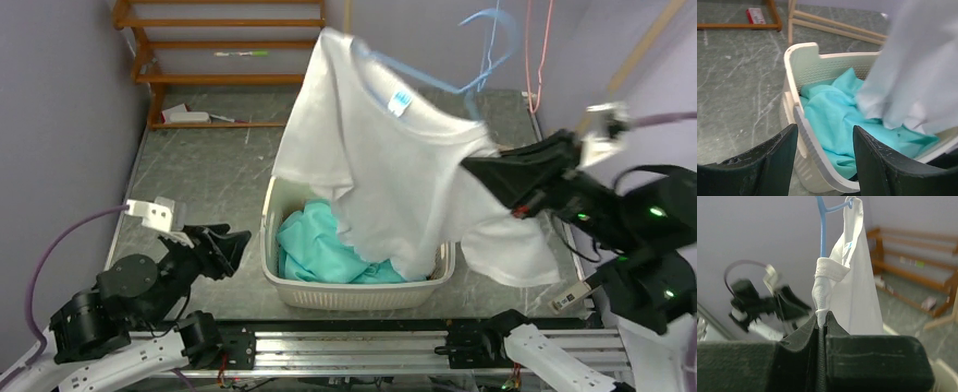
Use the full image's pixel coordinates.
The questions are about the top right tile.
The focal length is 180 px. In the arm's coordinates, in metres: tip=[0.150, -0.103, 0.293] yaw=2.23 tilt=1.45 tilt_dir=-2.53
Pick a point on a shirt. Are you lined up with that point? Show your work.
Shirt: at (932, 63)
Where the gripper would land if it went straight down: (778, 183)
Gap right in the picture: about 0.157 m
Gap up in the picture: about 0.128 m
Picture right, in the arm's axes = (cos(yaw), sin(yaw)) = (cos(2.23), sin(2.23)) = (-0.612, 0.790)
Picture up, in the arm's axes = (-sin(yaw), cos(yaw)) = (-0.790, -0.612)
Move = gap right * picture right + gap up * picture up = 0.157 * (-0.612, 0.790) + 0.128 * (-0.790, -0.612) = (-0.197, 0.046) m
Goal = tip + move = (0.150, -0.103) + (-0.197, 0.046) = (-0.047, -0.057) m
Length of the move = sqrt((-0.197)^2 + 0.046^2) = 0.202 m
Lined up (within 0.02 m)? 0.202 >= 0.02, so no
